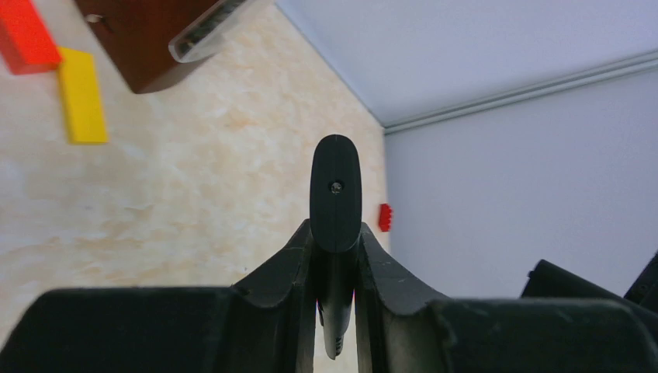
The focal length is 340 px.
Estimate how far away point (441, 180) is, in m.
0.901
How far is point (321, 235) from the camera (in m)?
0.094
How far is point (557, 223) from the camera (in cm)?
74.1
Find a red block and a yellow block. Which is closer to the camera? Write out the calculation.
Red block: pixel (385, 209), depth ≈ 82.8 cm
Yellow block: pixel (76, 71), depth ≈ 26.5 cm
Compare the depths: 26.5 < 82.8
Closer: yellow block
